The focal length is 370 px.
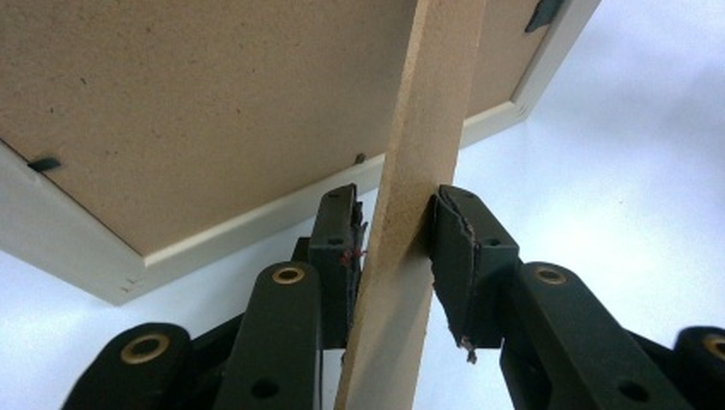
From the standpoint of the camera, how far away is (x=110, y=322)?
0.543ft

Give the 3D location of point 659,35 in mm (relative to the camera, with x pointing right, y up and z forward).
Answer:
(232, 134, 288)

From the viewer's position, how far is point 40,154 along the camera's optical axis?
0.105 m

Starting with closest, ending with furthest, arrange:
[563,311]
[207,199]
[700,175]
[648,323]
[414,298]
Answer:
[563,311], [414,298], [207,199], [648,323], [700,175]

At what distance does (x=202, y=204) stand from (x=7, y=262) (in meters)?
0.107

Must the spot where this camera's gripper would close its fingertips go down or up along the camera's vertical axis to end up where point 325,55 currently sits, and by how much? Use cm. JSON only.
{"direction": "up", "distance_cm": 6.0}

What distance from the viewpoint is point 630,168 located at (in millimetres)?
225

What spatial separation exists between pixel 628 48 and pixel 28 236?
1.214 feet

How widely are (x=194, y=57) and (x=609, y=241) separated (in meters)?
0.216

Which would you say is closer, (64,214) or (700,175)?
(64,214)

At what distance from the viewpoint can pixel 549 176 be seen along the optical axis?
0.219 m

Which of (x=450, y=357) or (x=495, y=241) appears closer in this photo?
(x=495, y=241)

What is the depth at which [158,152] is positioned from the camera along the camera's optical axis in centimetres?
12.4

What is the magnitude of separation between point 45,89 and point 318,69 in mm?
78

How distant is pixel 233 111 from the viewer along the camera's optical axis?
0.127m

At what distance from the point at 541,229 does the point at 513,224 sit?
15 mm

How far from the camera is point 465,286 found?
0.250 feet

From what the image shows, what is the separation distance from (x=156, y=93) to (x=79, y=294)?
0.119m

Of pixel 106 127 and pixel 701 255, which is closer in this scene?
pixel 106 127

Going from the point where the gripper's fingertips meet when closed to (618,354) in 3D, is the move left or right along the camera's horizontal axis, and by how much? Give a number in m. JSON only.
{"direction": "right", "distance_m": 0.027}

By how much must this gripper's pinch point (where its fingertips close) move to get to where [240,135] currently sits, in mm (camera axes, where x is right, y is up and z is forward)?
(-55, 33, 23)

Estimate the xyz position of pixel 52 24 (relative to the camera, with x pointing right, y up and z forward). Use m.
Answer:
(-0.071, 0.041, 0.084)

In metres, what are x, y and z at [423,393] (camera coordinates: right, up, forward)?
(0.026, -0.082, 0.161)

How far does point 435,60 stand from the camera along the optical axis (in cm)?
8.5

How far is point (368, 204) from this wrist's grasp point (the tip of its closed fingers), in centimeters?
9.0

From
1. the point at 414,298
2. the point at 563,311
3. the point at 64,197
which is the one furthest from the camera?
the point at 64,197

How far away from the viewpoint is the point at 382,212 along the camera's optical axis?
7.4 centimetres
